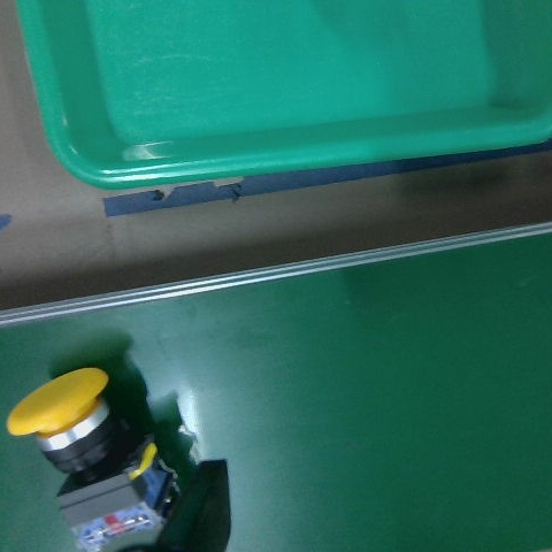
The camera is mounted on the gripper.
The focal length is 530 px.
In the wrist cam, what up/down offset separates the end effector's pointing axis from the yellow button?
up 4 millimeters
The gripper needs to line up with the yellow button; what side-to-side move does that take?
left 122 millimeters
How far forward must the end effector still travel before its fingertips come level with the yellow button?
approximately 48 millimeters
